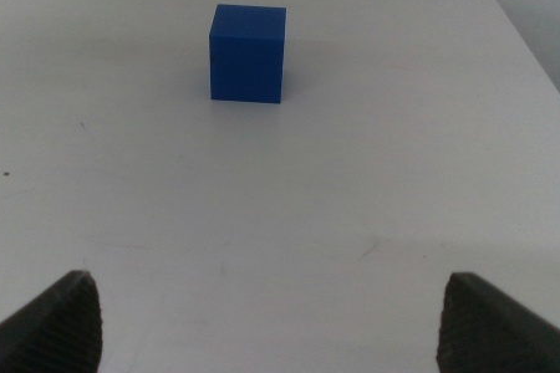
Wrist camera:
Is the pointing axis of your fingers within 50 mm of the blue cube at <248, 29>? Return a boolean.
true

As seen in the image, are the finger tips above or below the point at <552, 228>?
below

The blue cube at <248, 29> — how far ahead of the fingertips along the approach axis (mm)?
roughly 298 mm

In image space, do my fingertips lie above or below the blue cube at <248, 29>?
below

